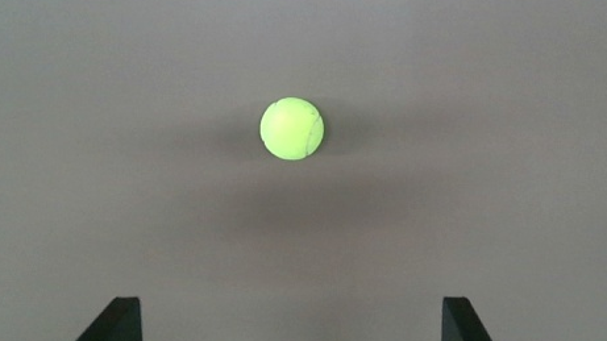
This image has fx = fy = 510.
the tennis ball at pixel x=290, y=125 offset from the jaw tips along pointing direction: 14.3 inches
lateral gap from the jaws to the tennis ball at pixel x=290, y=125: 1.0 inches left
